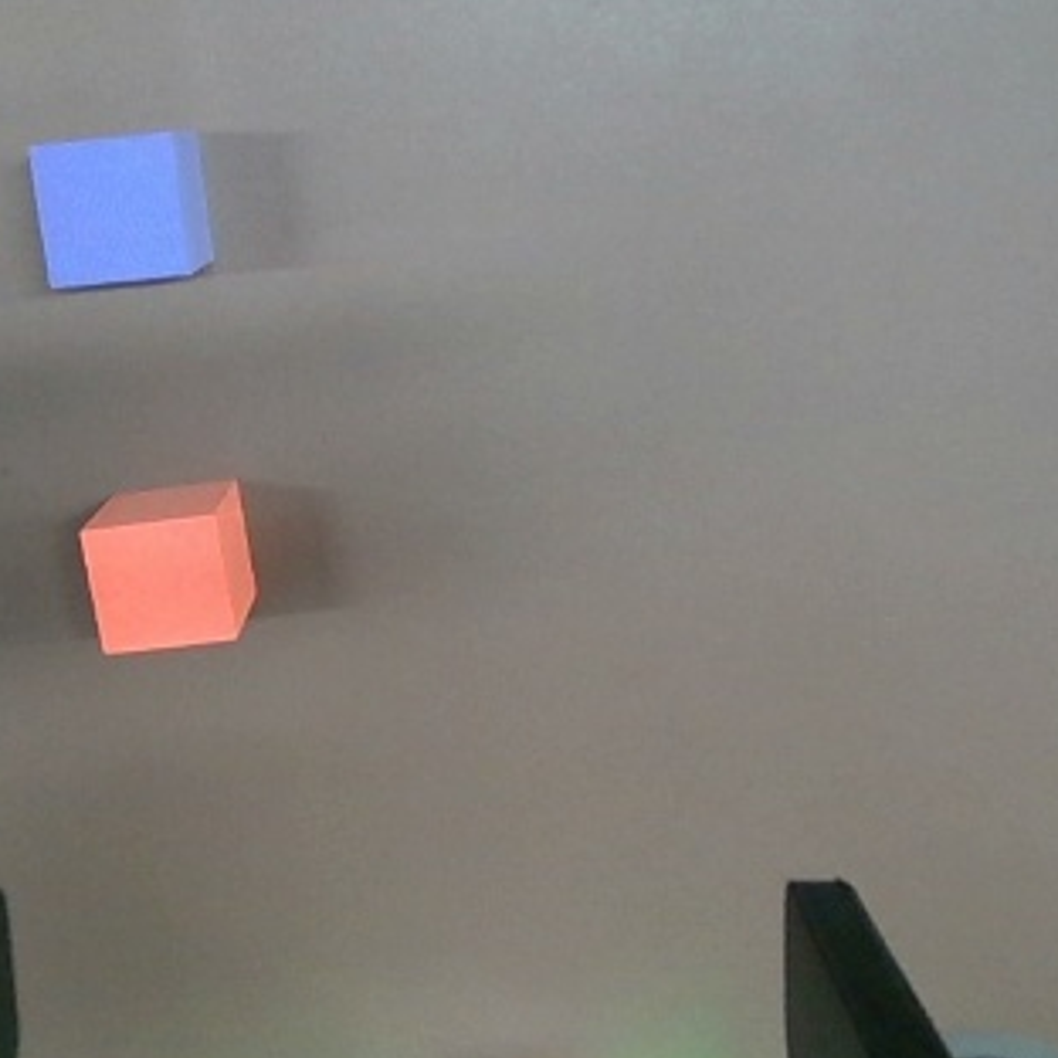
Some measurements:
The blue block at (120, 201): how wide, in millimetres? 68 millimetres
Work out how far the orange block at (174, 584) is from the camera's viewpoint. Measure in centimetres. 58.5 centimetres
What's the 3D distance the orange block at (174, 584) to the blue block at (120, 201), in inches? 6.7 inches
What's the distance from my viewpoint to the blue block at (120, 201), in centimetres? 54.4 centimetres
